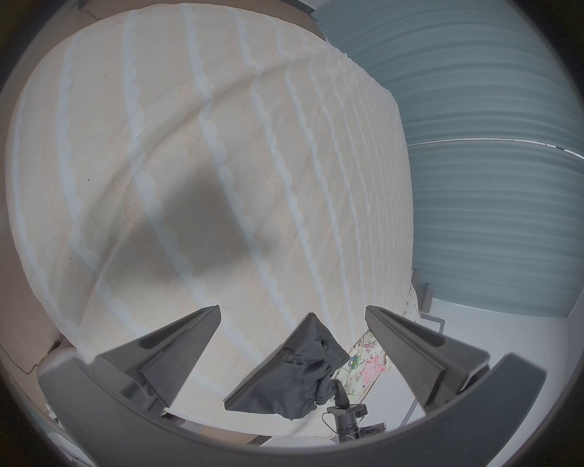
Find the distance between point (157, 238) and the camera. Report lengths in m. Approximately 0.11 metres.
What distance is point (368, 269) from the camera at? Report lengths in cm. Approximately 41 centimetres.
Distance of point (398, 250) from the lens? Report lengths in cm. Approximately 67 centimetres.
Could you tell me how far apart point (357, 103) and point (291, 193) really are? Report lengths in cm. Approximately 37 centimetres.
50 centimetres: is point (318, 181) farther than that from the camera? No.
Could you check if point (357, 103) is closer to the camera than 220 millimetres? No.
